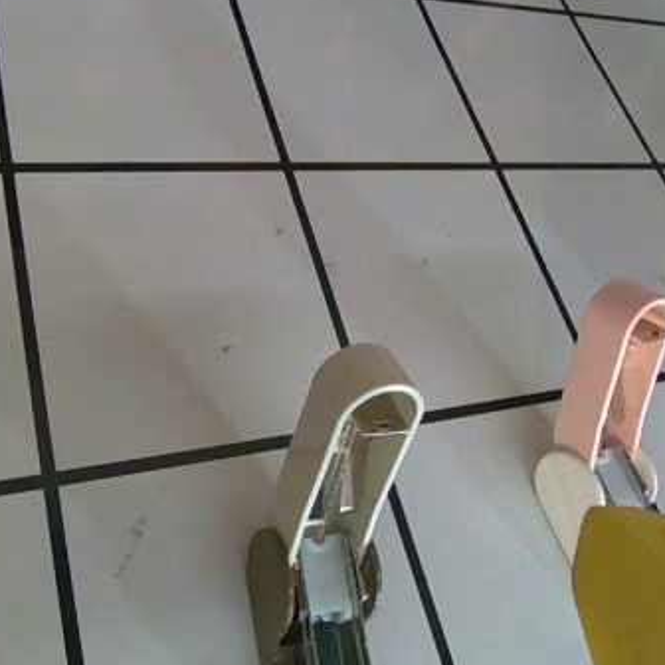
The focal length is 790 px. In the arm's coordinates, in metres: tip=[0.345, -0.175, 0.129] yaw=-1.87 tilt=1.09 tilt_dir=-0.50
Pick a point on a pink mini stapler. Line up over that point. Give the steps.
Pink mini stapler: at (614, 392)
Spot straight below the gripper: (85, 662)
Offset right in the picture ≈ 0.145 m
Offset up in the picture ≈ 0.075 m
Picture right, in the arm's axes = (cos(yaw), sin(yaw)) = (cos(-1.87), sin(-1.87)) = (-0.295, -0.956)
Picture up, in the arm's axes = (-sin(yaw), cos(yaw)) = (0.956, -0.295)
Move = offset right × picture right + offset up × picture up = 0.145 × (-0.295, -0.956) + 0.075 × (0.956, -0.295) = (0.029, -0.161) m
Goal = tip + move = (0.345, -0.175) + (0.029, -0.161) = (0.374, -0.336) m
Distance to move = √(0.029² + (-0.161)²) = 0.164 m
Lined up before the move (within 0.02 m)? 0.164 ≥ 0.02, so no
